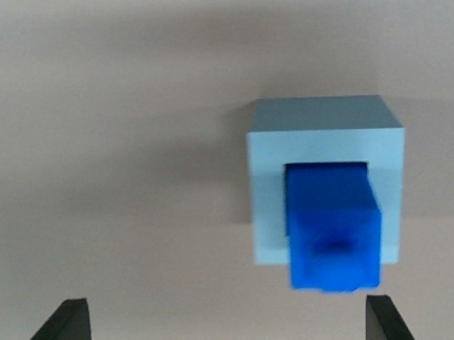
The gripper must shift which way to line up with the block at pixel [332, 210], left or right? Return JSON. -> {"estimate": "right"}
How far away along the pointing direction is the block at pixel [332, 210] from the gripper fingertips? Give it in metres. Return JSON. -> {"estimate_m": 0.074}
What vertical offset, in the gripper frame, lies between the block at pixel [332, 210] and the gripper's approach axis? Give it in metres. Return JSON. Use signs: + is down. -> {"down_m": -0.006}
